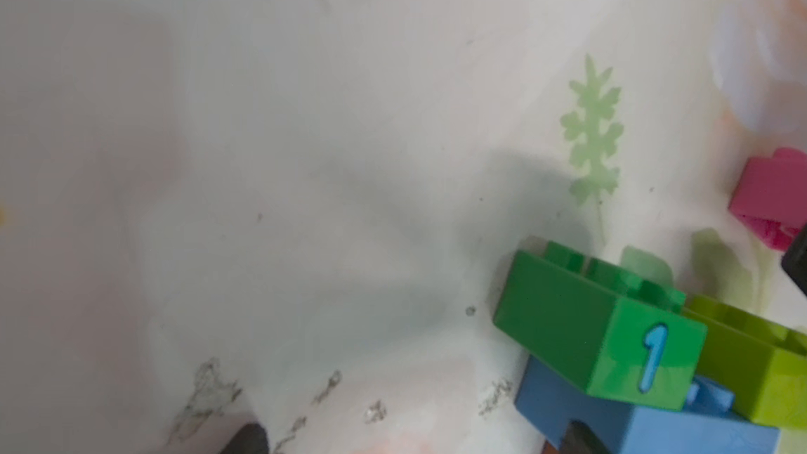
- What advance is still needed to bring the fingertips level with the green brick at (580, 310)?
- About 1.6 cm.
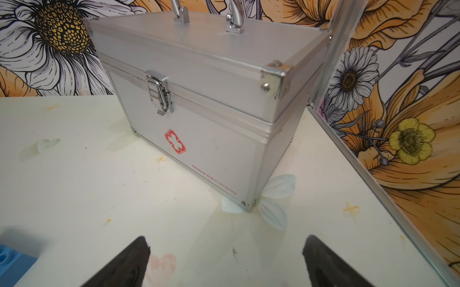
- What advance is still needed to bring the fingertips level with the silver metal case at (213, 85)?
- About 7.5 cm.
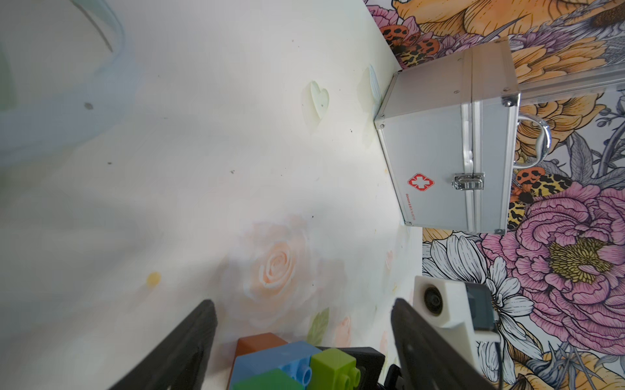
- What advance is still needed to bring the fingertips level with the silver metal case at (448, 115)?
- About 23.3 cm.
